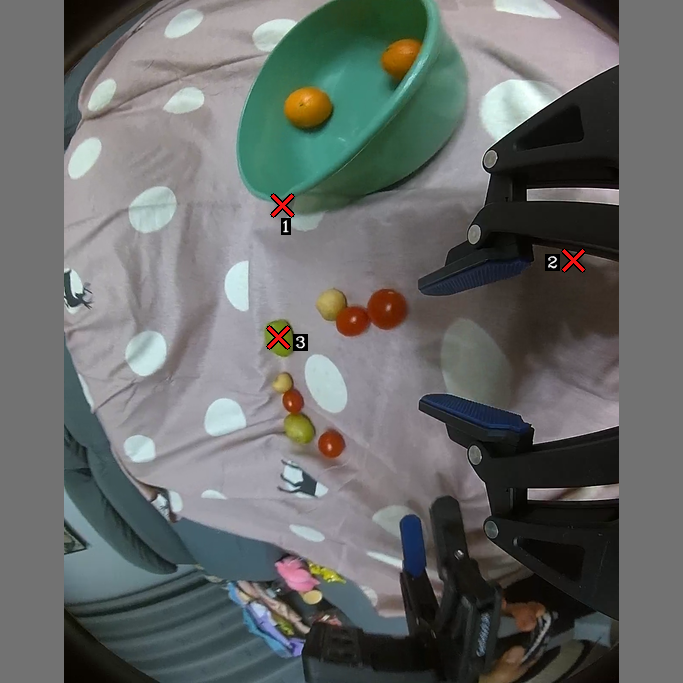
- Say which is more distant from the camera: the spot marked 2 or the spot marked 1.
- the spot marked 1
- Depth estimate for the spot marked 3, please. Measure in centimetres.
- 29.4 centimetres
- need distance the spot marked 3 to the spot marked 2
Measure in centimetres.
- 28.3 centimetres
